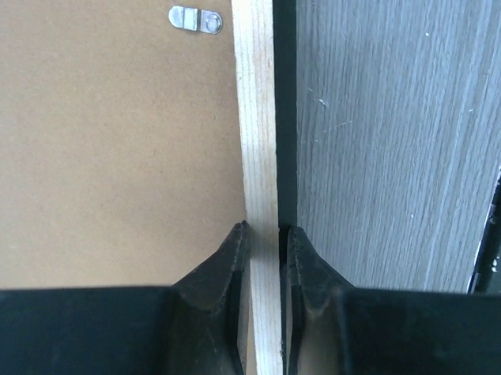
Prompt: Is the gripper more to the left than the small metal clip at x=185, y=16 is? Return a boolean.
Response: false

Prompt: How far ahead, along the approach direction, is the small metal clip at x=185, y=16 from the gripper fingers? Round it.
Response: 0.09 meters from the fingertips.

